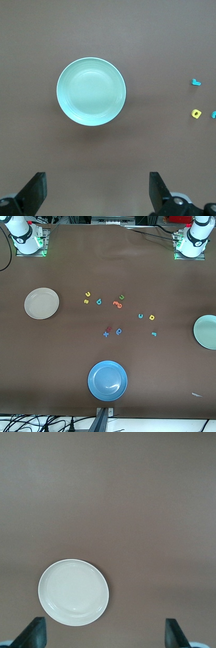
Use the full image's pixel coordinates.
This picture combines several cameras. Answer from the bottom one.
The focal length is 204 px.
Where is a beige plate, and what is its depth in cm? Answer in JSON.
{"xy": [73, 592], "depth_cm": 58.5}
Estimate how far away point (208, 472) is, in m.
0.518
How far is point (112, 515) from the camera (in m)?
0.545
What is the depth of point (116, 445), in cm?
51.2
